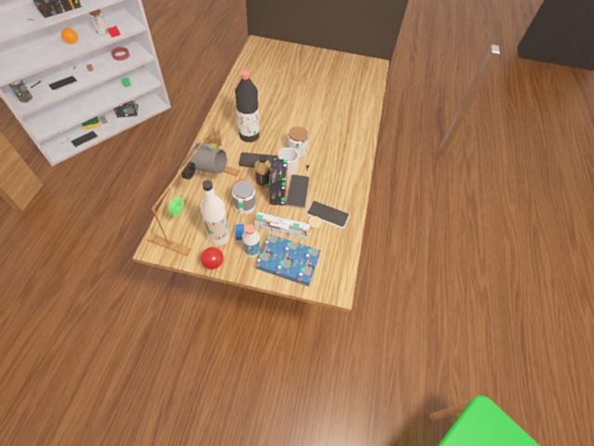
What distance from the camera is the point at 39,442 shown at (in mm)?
1528

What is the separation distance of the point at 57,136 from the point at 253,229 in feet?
6.214

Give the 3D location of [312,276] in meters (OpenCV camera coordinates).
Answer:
(0.053, 0.183, 1.308)

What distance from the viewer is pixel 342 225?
1.420 m

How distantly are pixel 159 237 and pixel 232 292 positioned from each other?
0.665 m

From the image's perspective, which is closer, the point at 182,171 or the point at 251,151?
the point at 182,171

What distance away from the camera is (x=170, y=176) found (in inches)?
90.51

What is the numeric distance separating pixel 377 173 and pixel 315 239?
3.816 ft

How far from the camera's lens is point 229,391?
166.8 centimetres

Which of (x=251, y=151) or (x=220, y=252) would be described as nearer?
(x=220, y=252)

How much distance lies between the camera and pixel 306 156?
1.609 meters

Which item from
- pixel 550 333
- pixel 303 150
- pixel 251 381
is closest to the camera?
pixel 303 150

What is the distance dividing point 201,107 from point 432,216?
1690 mm

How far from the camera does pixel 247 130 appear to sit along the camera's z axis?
62.01 inches

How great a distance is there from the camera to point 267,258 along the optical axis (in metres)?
1.299

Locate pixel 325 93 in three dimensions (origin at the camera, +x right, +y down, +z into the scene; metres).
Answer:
(0.136, -0.624, 1.838)

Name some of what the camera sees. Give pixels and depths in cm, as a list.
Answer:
- jar [244,197]: 134.2 cm
- box [282,226]: 136.3 cm
- mug [290,156]: 156.4 cm
- phone [298,191]: 149.4 cm

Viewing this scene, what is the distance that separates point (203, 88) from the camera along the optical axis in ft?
9.018
